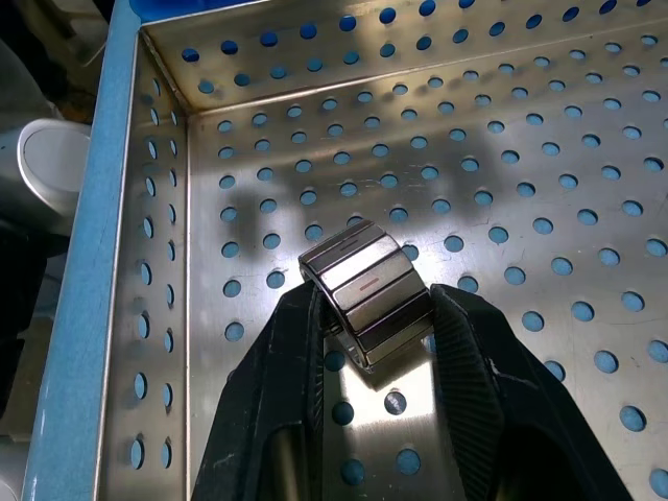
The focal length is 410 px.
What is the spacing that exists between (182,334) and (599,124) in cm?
16.2

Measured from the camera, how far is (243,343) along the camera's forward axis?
4.88 inches

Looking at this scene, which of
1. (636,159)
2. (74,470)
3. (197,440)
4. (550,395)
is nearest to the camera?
(550,395)

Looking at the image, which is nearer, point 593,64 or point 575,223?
point 575,223

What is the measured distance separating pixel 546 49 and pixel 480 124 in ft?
0.16

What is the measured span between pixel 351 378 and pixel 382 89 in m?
0.12

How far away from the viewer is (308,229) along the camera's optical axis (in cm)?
14.2

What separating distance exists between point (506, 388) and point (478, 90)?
13.6 cm

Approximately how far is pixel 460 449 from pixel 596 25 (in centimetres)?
17.7

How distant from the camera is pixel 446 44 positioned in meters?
0.16

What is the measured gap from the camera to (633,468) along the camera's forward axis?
100mm

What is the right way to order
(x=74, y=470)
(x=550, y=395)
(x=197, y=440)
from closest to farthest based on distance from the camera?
(x=550, y=395), (x=74, y=470), (x=197, y=440)

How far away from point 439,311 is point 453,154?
0.255 ft

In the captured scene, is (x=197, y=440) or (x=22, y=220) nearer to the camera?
(x=197, y=440)

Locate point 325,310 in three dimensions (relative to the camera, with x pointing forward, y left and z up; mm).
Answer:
(95, 2, -13)

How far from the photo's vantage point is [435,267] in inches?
5.11

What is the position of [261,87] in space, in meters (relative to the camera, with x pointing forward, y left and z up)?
(0.167, 0.029, 0.069)

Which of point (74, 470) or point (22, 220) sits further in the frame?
point (22, 220)

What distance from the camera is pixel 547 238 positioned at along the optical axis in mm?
130

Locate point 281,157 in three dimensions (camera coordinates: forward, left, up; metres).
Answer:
(0.159, 0.020, 0.038)

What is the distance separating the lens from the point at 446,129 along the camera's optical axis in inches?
6.15

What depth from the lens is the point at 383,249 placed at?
0.10 meters

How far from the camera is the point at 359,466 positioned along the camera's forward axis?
4.14 inches
